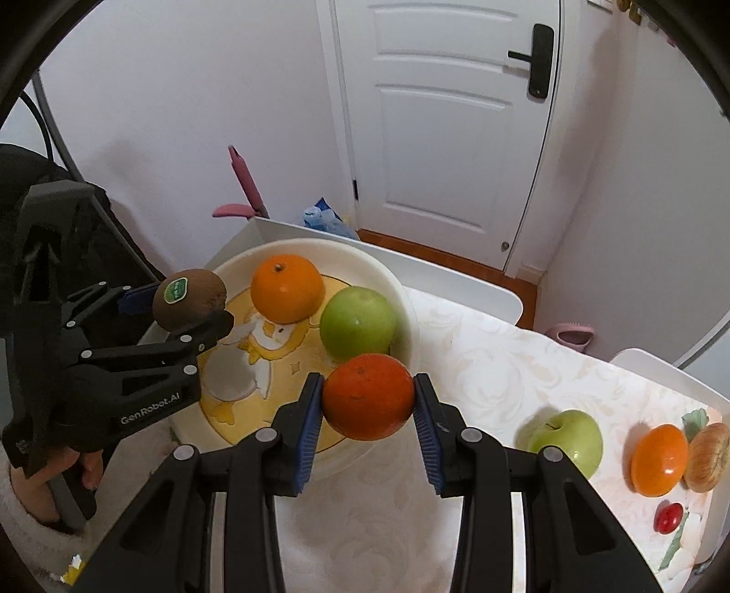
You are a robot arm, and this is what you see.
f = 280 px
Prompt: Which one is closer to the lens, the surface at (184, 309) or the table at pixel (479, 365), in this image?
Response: The surface at (184, 309)

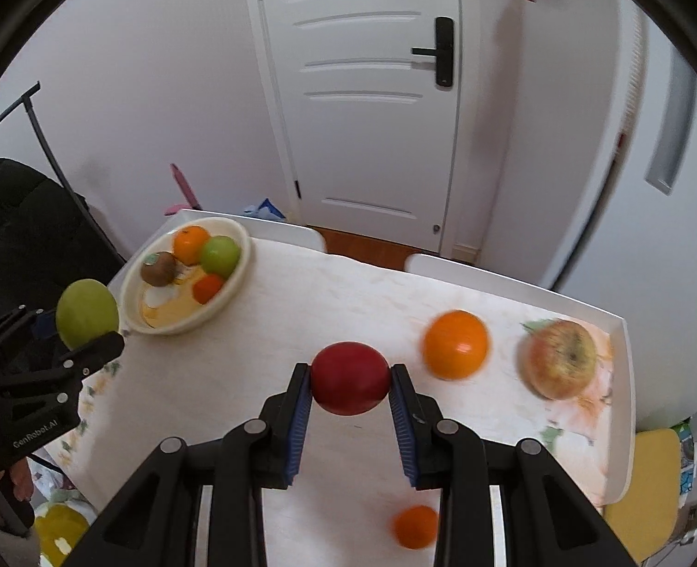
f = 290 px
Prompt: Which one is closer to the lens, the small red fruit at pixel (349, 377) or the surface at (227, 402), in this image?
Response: The small red fruit at pixel (349, 377)

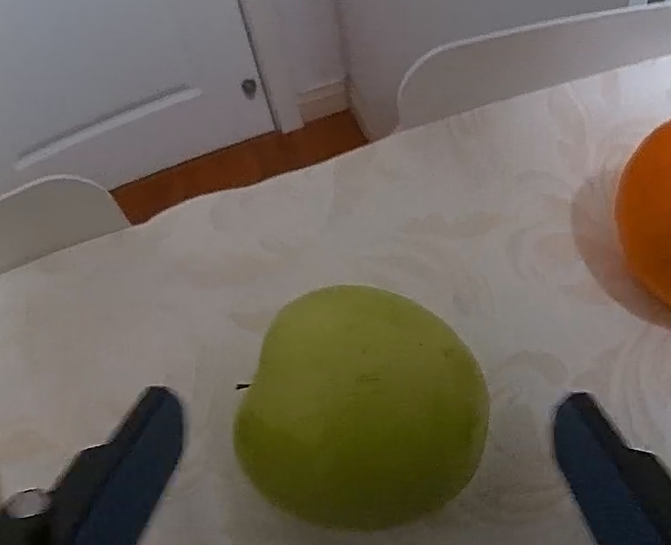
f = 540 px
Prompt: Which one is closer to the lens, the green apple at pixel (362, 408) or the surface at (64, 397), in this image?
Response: The green apple at pixel (362, 408)

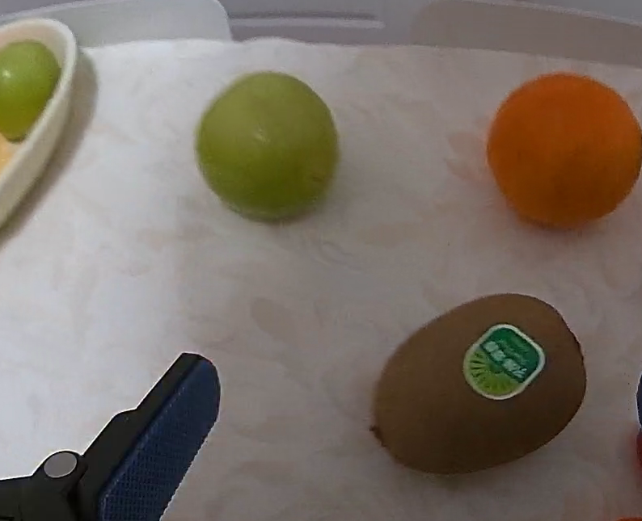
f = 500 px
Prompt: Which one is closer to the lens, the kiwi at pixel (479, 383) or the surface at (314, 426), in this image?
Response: The kiwi at pixel (479, 383)

